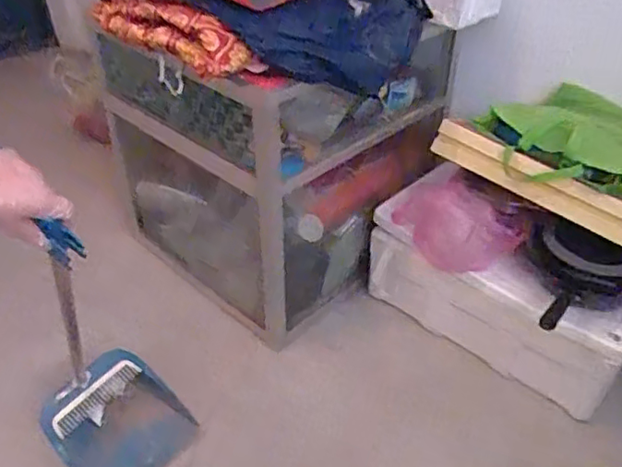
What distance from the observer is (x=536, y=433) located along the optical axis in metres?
1.39

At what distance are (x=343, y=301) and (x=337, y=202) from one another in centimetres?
28.9

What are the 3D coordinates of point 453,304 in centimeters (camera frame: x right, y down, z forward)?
(36.8, 18.2, 154.7)

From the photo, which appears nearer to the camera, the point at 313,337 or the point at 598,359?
the point at 598,359

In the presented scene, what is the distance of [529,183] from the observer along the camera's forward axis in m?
1.33

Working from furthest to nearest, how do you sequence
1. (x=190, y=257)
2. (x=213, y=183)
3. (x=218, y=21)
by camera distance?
(x=190, y=257) → (x=213, y=183) → (x=218, y=21)

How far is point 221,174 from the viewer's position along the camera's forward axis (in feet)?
4.70

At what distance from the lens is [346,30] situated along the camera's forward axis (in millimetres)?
1124

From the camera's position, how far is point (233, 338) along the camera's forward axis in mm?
1687

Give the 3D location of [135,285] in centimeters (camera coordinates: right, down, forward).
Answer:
(-52.5, 15.6, 179.2)

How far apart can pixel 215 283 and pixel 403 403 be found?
63.5cm

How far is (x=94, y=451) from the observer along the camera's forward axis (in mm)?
1306

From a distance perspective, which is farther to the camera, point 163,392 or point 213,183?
point 213,183

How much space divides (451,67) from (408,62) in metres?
0.12

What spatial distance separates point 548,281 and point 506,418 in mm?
346

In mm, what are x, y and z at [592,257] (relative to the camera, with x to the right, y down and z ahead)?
(624, 52, 1333)

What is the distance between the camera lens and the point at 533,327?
1.43m

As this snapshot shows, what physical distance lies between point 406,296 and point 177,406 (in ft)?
2.14

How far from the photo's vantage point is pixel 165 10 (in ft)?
3.82

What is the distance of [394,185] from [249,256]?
57.7 cm

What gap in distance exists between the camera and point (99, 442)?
1.32 m

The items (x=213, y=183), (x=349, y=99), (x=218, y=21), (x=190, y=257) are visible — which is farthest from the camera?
(x=190, y=257)
